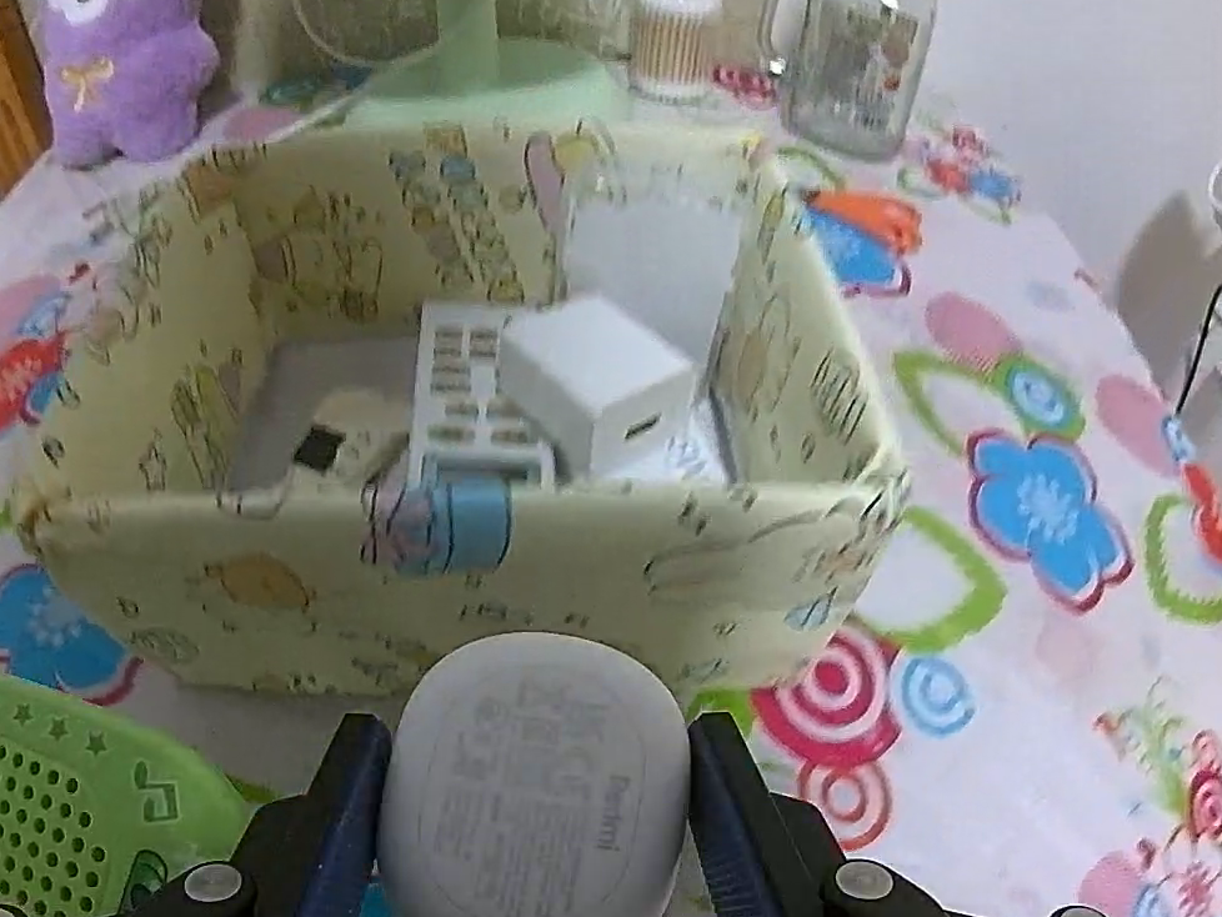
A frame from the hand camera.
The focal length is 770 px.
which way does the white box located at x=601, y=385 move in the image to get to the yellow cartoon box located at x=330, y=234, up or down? Up.
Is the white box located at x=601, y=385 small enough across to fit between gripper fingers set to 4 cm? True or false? False.
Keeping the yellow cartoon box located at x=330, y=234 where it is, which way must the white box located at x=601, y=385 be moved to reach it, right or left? Left.
